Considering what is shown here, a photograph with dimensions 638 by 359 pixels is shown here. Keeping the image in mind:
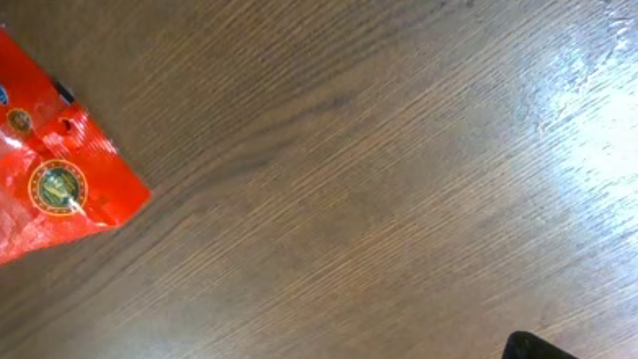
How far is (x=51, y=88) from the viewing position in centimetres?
24.6

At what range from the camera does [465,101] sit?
0.266m

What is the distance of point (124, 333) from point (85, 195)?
111 mm

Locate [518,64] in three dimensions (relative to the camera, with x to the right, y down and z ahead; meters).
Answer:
(0.091, -0.054, 0.260)

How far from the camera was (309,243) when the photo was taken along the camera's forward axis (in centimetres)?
29.7

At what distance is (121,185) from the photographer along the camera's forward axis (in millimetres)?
266

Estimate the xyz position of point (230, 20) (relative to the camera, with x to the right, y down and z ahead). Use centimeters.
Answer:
(-4.2, -7.5, 24.5)

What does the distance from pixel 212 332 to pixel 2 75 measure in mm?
189

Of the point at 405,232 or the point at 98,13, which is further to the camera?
the point at 405,232

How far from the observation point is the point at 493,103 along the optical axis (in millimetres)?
267

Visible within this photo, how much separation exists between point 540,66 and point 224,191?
165 mm

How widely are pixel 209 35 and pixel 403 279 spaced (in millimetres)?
171

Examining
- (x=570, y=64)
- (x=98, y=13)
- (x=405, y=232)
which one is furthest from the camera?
(x=405, y=232)

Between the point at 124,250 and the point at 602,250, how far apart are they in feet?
0.855

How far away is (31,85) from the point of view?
0.784 ft

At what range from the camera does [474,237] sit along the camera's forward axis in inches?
11.74

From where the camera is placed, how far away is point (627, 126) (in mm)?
275

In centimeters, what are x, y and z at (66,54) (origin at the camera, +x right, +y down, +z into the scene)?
(-12.6, -6.2, 24.7)

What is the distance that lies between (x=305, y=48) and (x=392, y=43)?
1.58 inches

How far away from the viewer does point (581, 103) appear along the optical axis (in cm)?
26.9

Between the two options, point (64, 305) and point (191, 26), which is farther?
point (64, 305)

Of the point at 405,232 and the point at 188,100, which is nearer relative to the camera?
the point at 188,100

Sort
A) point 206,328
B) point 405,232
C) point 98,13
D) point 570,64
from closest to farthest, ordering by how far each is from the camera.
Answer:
point 98,13, point 570,64, point 405,232, point 206,328
